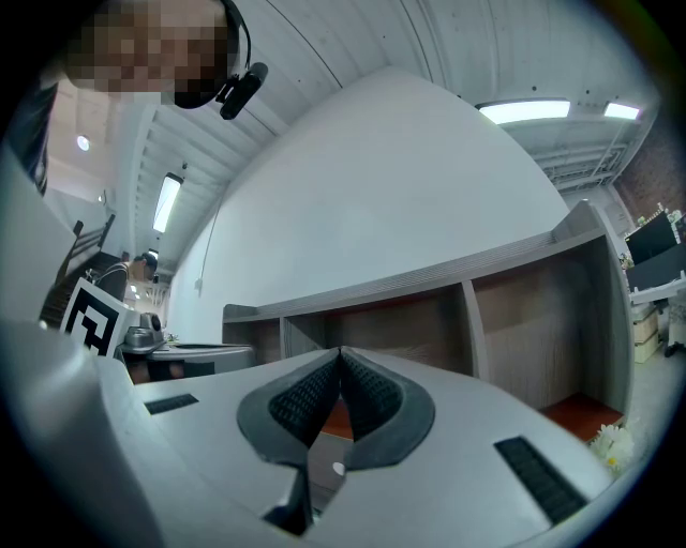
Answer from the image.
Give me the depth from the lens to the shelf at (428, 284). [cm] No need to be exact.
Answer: 19
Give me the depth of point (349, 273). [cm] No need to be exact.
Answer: 40
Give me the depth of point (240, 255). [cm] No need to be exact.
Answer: 77
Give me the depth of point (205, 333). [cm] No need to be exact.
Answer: 85
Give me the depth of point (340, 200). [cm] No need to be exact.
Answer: 49
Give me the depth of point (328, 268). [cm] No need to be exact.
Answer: 44
